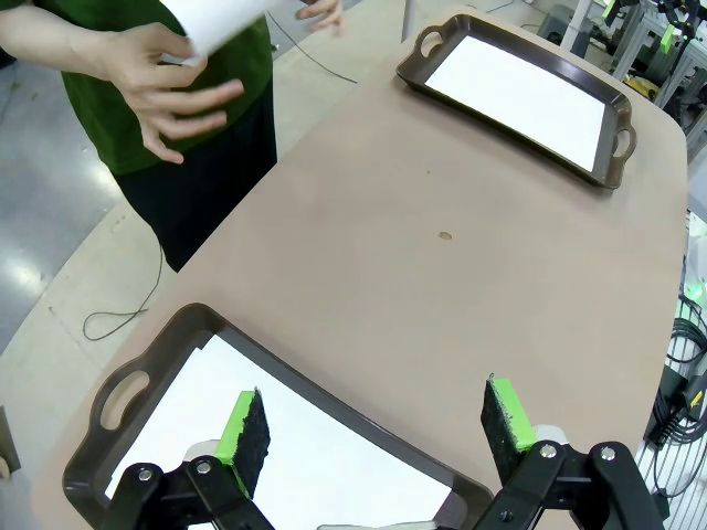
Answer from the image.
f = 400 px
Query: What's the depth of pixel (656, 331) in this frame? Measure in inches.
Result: 16.9in
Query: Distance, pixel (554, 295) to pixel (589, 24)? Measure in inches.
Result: 78.3in
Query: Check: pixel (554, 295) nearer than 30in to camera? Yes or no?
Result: yes
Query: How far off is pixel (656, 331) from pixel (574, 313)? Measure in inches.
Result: 5.7in
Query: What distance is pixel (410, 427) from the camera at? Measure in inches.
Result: 15.2in
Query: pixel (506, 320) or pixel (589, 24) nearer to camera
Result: pixel (506, 320)
